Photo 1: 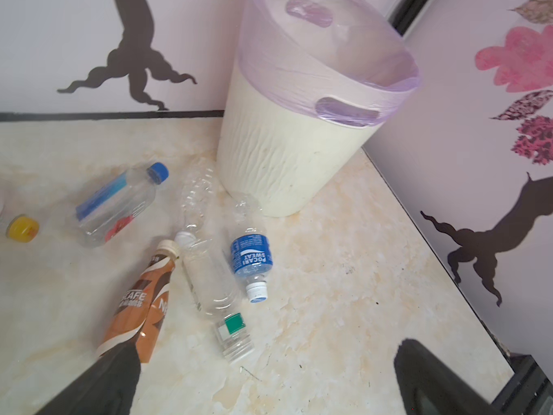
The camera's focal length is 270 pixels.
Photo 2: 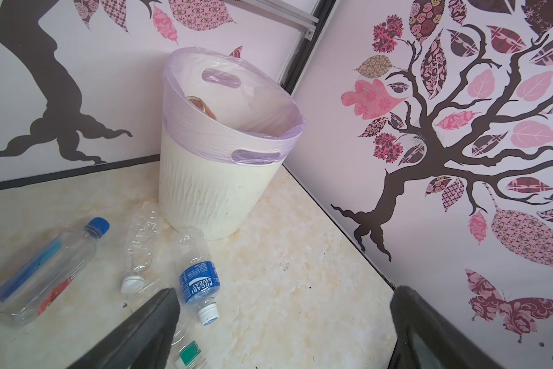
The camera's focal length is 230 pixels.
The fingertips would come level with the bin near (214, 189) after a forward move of 289 millimetres.
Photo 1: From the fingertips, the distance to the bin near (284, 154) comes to 328 millimetres.
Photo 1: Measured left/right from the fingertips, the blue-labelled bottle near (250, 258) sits 20 millimetres left.
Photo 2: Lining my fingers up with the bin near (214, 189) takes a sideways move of 120 millimetres left.
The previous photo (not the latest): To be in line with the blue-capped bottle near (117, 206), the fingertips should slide 212 millimetres left.
